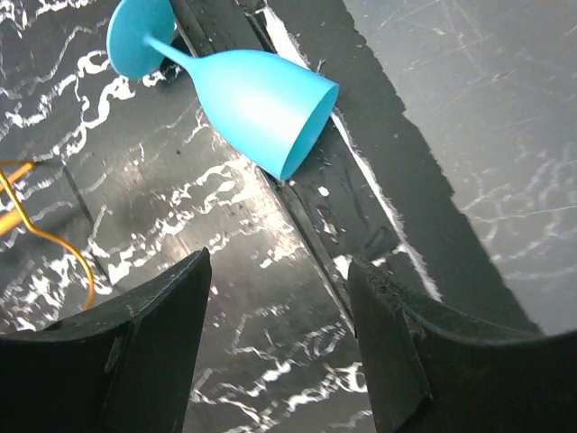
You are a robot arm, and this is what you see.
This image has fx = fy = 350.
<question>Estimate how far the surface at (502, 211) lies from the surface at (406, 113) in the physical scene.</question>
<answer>0.112 m</answer>
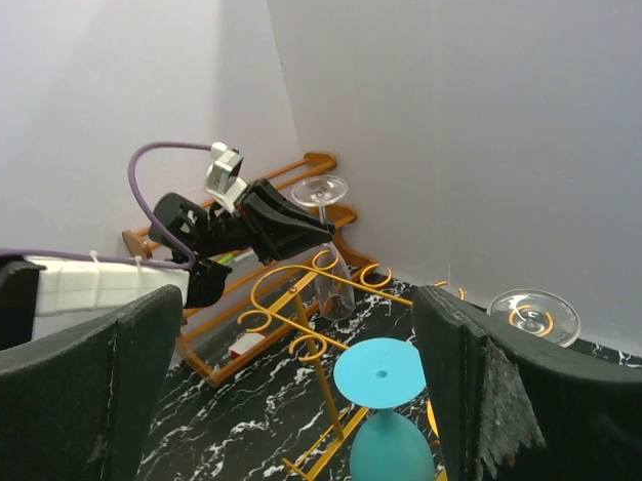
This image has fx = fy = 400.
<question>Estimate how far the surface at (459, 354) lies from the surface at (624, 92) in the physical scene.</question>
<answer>0.637 m</answer>
